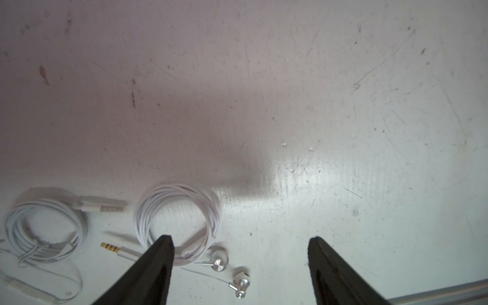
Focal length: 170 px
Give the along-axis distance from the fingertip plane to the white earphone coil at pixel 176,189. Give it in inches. 1.7 inches
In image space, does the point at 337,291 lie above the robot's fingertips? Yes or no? No
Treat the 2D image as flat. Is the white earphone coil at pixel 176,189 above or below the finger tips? Above
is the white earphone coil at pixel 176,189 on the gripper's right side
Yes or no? No
